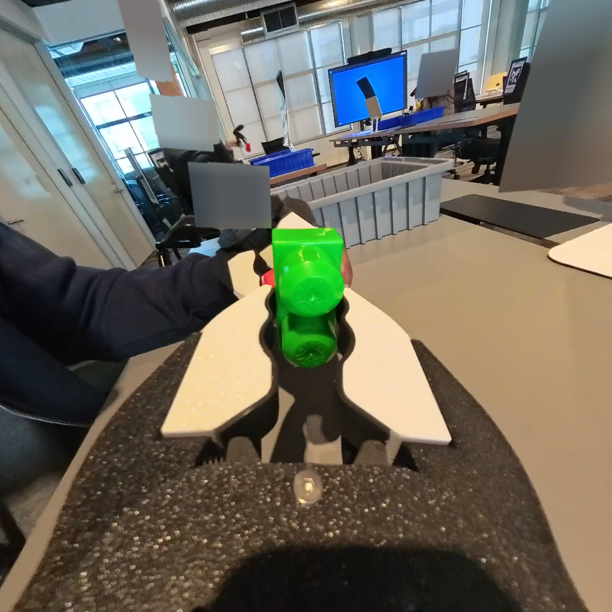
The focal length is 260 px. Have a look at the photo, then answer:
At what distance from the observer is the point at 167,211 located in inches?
156.93

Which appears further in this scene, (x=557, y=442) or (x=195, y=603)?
(x=557, y=442)

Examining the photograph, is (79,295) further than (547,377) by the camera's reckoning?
Yes

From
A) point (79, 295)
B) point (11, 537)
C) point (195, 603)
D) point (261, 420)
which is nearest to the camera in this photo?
point (195, 603)

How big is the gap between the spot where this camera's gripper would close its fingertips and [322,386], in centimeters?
12.9

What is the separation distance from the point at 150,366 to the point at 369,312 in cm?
32.5

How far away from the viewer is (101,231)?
2.84 m

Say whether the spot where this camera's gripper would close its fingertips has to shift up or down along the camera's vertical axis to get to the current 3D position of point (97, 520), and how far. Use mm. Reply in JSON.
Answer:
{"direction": "down", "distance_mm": 48}

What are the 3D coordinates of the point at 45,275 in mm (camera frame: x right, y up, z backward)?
(-317, 37, -312)

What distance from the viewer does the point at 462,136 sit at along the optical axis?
2.06 metres

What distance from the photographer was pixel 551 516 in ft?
0.45

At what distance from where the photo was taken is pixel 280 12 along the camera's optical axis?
183.69 inches

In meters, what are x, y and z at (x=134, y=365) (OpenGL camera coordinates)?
(-0.226, -0.079, -0.338)

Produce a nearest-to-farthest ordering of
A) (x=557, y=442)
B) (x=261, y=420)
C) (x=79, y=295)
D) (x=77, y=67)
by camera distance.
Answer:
(x=261, y=420) < (x=557, y=442) < (x=79, y=295) < (x=77, y=67)

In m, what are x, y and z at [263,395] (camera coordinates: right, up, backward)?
(-0.012, -0.025, -0.072)

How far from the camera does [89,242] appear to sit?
2625mm

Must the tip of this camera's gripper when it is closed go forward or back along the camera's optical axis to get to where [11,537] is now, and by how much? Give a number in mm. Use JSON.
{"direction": "forward", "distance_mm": 45}

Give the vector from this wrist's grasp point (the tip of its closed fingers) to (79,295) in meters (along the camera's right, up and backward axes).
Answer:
(-0.294, 0.006, -0.187)

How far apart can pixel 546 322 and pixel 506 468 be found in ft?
0.85

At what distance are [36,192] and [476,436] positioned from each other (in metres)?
3.29

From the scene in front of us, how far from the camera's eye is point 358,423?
6.9 centimetres

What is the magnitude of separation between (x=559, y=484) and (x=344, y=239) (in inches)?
15.97

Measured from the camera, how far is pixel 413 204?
0.47 meters

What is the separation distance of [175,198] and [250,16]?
423.7 centimetres

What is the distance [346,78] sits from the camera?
4.83 metres

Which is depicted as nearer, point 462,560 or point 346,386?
point 462,560

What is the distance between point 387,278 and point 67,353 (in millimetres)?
445
